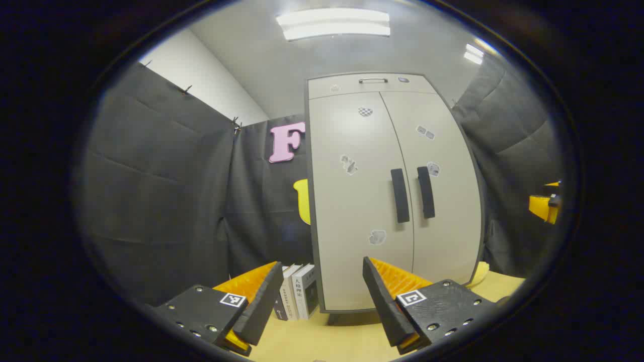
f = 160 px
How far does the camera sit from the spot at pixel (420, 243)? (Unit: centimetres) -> about 35.5 centimetres
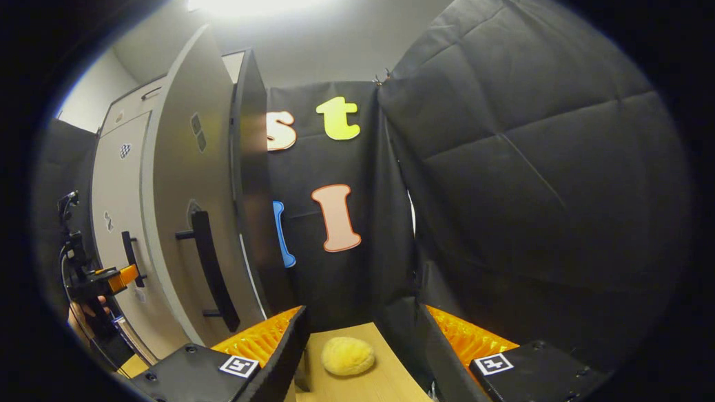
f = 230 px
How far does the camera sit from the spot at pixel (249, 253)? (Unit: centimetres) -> about 36.7 centimetres
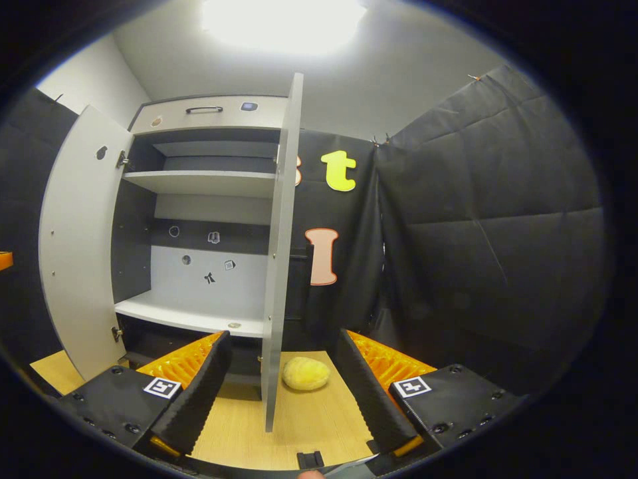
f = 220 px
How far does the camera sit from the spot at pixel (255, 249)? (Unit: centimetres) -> about 74.6 centimetres
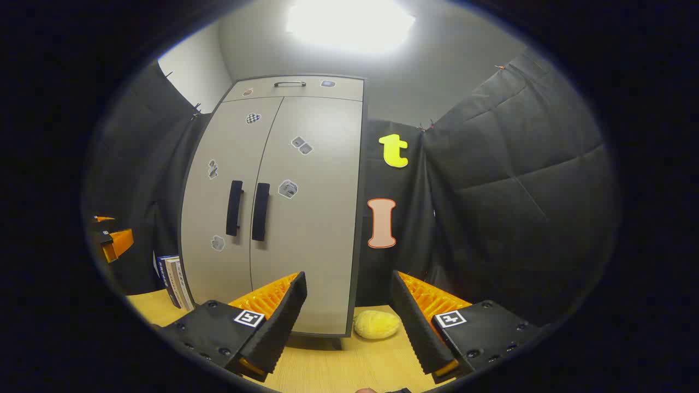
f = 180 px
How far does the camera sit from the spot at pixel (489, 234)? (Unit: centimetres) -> about 54.2 centimetres
